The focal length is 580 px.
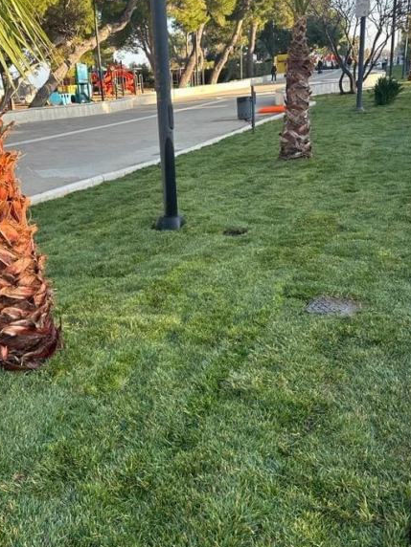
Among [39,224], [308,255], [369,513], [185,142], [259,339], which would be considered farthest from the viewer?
[185,142]

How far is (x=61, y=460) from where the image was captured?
2509 mm

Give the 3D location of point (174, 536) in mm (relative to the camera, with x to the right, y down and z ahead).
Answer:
(-110, 932, 2074)

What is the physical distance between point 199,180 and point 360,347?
5807mm

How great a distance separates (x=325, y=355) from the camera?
3365mm

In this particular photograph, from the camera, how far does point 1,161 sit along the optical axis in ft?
9.49

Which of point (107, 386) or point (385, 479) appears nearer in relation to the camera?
point (385, 479)

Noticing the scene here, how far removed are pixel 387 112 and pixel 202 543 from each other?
54.5ft

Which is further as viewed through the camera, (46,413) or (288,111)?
(288,111)

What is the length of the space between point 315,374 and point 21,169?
9.50 metres

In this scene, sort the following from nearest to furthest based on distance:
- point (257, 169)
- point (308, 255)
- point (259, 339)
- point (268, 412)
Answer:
point (268, 412)
point (259, 339)
point (308, 255)
point (257, 169)

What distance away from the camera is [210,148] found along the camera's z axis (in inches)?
486

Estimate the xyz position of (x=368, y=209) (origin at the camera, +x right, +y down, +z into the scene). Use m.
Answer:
(1.79, -0.71, 6.50)

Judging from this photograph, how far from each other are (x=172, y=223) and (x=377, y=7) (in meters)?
19.8

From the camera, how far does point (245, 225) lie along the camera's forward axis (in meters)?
6.19

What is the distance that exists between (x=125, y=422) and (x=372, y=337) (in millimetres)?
1617

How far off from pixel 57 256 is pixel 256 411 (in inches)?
129

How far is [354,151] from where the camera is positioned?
34.4ft

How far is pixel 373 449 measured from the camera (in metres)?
2.53

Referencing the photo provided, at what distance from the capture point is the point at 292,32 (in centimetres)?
982

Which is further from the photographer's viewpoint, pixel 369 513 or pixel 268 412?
pixel 268 412

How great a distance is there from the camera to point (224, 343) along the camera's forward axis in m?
3.53

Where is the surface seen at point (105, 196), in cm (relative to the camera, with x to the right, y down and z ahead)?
(-144, -112, 830)
